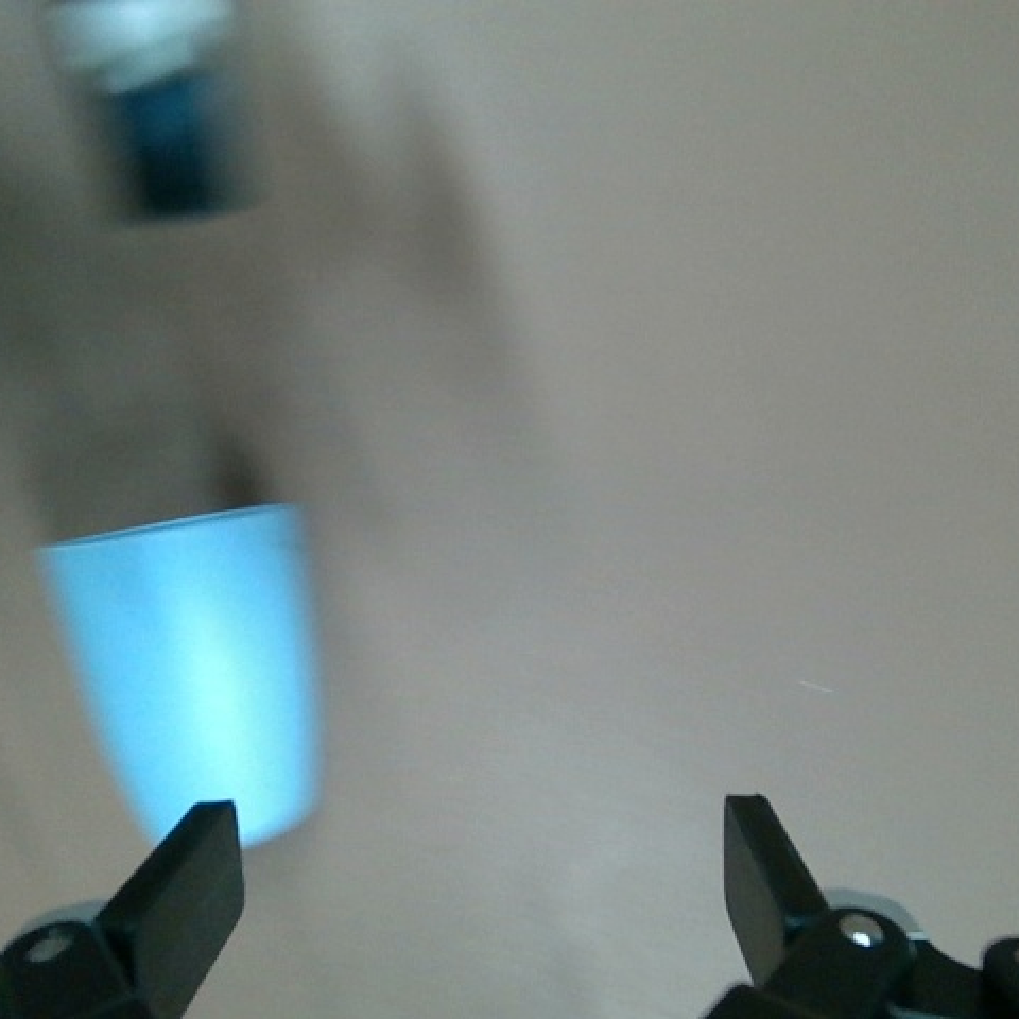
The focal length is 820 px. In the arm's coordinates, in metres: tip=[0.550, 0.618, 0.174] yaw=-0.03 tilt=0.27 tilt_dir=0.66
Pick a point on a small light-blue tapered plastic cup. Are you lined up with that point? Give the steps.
Small light-blue tapered plastic cup: pixel (185, 614)
Where the gripper would land: (418, 687)
Error right in the picture ≈ -0.079 m
Error up in the picture ≈ 0.034 m
Picture right, in the arm's axes = (cos(yaw), sin(yaw)) = (cos(-0.03), sin(-0.03)) = (1.000, -0.030)
Picture up, in the arm's axes = (-sin(yaw), cos(yaw)) = (0.030, 1.000)
Move = error right × picture right + error up × picture up = -0.079 × (1.000, -0.030) + 0.034 × (0.030, 1.000) = (-0.078, 0.036) m
Goal = tip + move = (0.550, 0.618) + (-0.078, 0.036) = (0.472, 0.654) m
Length of the move = √((-0.078)² + 0.036²) = 0.086 m
Lined up (within 0.02 m)? 0.086 ≥ 0.02, so no
